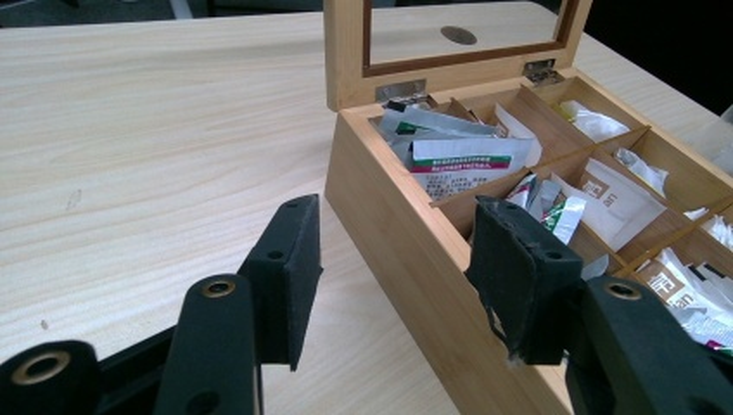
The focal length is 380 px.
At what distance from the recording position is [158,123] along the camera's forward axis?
28.5 cm

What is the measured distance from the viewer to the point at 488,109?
268mm

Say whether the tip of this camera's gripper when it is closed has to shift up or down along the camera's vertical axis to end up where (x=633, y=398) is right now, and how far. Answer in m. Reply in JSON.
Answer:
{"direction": "down", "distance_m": 0.018}

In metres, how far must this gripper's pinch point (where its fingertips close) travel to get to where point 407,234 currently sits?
0.077

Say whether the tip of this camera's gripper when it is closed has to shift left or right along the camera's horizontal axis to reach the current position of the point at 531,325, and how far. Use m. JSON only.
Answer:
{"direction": "right", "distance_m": 0.023}

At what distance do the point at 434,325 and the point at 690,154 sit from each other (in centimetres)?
22.6

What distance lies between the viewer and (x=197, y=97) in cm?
31.3

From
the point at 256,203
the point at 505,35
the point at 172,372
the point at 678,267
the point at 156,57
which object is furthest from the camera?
the point at 505,35

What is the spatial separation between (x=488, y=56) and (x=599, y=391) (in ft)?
0.809

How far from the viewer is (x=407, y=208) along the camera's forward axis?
18.3 centimetres

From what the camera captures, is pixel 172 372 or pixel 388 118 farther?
pixel 388 118

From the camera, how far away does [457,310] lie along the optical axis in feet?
0.558

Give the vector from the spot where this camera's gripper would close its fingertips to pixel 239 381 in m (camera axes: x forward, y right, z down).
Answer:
(-0.063, -0.027, 0.016)

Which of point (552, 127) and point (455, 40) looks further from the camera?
point (455, 40)

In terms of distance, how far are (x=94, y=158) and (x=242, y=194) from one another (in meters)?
0.103

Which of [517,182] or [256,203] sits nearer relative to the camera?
[517,182]

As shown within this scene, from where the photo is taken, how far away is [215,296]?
2.69 inches

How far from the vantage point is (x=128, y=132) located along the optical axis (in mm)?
273

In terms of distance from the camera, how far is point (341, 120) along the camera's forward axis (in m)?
0.216

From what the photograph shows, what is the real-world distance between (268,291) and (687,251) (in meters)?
0.242

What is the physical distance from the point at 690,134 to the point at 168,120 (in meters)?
0.555

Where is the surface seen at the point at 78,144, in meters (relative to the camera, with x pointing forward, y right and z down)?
(0.258, -0.199, -0.044)

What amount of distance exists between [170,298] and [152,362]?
0.155 meters

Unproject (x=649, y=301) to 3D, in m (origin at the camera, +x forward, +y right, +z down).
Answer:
(0.063, 0.048, 0.016)

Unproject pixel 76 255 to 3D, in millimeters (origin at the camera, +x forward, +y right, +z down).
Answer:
(208, -162, 26)

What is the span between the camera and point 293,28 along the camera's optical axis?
419 mm

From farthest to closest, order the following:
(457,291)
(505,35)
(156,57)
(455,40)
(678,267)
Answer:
(505,35) > (455,40) > (156,57) > (678,267) > (457,291)
